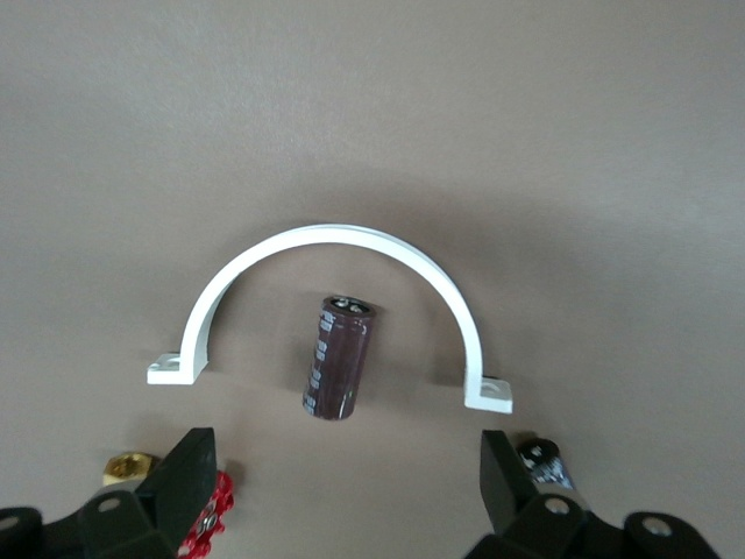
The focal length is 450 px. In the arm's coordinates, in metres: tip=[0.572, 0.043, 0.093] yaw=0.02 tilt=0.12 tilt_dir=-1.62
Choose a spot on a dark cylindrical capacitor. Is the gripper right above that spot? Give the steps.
Dark cylindrical capacitor: at (339, 355)
Spot straight below the gripper: (357, 373)
Error right in the image ≈ -0.009 m
Error up in the image ≈ 0.011 m
Image right, in the arm's axes = (cos(yaw), sin(yaw)) = (cos(0.02), sin(0.02)) = (1.000, 0.020)
Image up, in the arm's axes = (-sin(yaw), cos(yaw)) = (-0.020, 1.000)
Move = error right × image right + error up × image up = -0.009 × (1.000, 0.020) + 0.011 × (-0.020, 1.000) = (-0.009, 0.011) m
Target = tip + move = (0.572, 0.043) + (-0.009, 0.011) = (0.563, 0.054) m
Length of the move = √((-0.009)² + 0.011²) = 0.014 m
Lined up (within 0.02 m)? 0.014 < 0.02, so yes
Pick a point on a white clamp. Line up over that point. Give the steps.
White clamp: at (343, 234)
Spot straight below the gripper: (357, 373)
Error right in the image ≈ -0.005 m
Error up in the image ≈ 0.073 m
Image right, in the arm's axes = (cos(yaw), sin(yaw)) = (cos(0.02), sin(0.02)) = (1.000, 0.020)
Image up, in the arm's axes = (-sin(yaw), cos(yaw)) = (-0.020, 1.000)
Move = error right × image right + error up × image up = -0.005 × (1.000, 0.020) + 0.073 × (-0.020, 1.000) = (-0.006, 0.073) m
Target = tip + move = (0.572, 0.043) + (-0.006, 0.073) = (0.566, 0.116) m
Length of the move = √((-0.006)² + 0.073²) = 0.073 m
Lined up before moving (within 0.02 m)? 0.073 ≥ 0.02, so no
